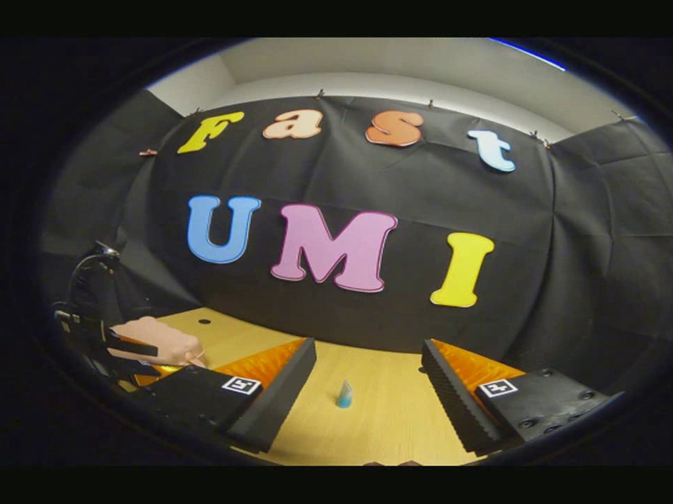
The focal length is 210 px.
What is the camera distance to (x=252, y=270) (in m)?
0.764

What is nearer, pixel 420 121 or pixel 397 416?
pixel 397 416

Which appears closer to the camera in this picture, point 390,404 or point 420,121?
point 390,404

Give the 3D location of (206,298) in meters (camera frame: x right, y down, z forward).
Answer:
(-0.574, 0.205, 0.753)

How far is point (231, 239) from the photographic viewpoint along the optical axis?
2.390 feet

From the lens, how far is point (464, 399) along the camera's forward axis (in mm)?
53

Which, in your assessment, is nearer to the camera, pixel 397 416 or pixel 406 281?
pixel 397 416

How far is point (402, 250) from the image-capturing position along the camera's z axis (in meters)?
0.663

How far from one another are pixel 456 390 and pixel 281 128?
3.215ft

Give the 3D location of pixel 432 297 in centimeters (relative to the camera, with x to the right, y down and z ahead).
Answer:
(32.6, 17.3, 65.6)

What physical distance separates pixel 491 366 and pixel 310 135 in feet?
2.906

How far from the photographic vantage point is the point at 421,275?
2.158 ft

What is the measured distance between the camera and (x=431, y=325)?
2.181ft

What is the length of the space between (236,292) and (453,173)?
96.9 cm

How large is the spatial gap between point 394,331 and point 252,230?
2.208 ft

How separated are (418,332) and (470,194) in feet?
1.979

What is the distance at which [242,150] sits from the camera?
2.261 ft

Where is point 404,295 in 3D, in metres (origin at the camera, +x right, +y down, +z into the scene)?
(0.225, 0.166, 0.675)

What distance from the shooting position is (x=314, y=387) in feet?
1.549

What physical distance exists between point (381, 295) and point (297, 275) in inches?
11.83

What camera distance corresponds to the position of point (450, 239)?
63.0 cm
